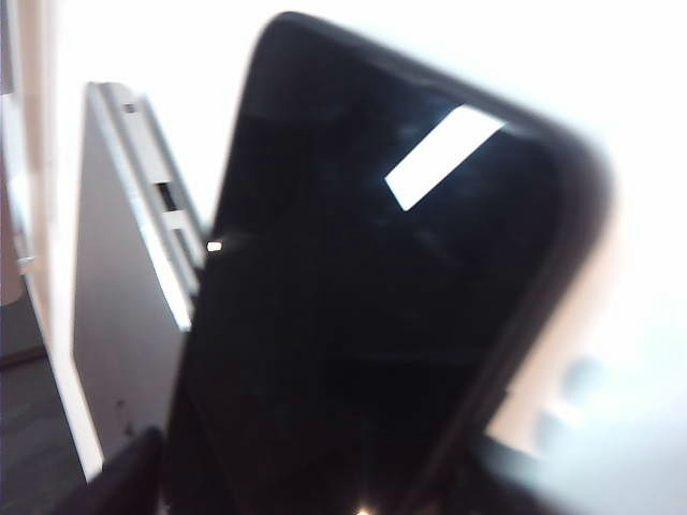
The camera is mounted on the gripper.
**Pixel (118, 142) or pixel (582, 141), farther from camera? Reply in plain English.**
The farther one is pixel (118, 142).

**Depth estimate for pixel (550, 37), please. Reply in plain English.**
Depth: 0.069 metres.

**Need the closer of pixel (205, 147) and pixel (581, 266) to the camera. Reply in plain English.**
Pixel (581, 266) is closest.

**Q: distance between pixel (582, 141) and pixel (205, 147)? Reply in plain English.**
0.127 metres or so.

